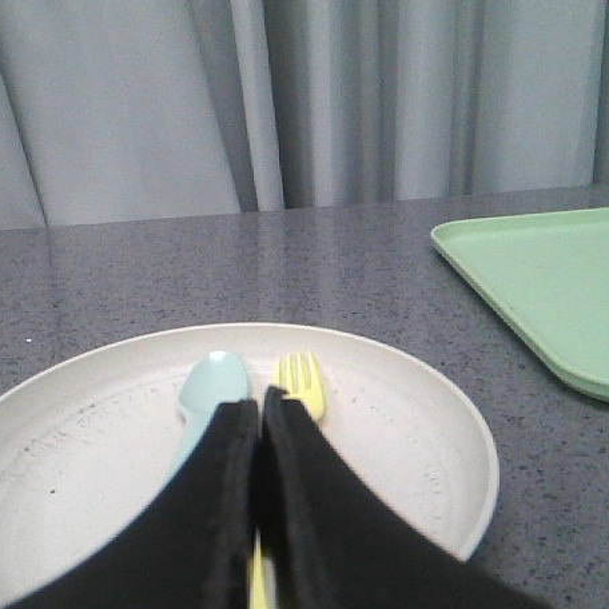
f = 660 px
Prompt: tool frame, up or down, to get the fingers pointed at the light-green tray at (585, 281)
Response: The gripper should go down.

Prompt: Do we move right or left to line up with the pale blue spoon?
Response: Should be left.

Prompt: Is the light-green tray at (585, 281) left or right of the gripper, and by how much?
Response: 21.2 cm to the right or so.

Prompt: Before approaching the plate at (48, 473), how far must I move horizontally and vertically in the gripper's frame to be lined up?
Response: To line the gripper up with the plate at (48, 473) in its own frame, it should move 8.3 cm to the left and 9.1 cm down.

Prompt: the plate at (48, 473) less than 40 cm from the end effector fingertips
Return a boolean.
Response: true

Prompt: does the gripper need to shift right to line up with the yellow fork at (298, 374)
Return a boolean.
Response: true

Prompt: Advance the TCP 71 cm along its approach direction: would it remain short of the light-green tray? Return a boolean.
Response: false

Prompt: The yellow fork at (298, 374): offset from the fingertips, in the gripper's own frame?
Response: It's 2.2 cm to the right, 7.4 cm down and 18.2 cm forward.

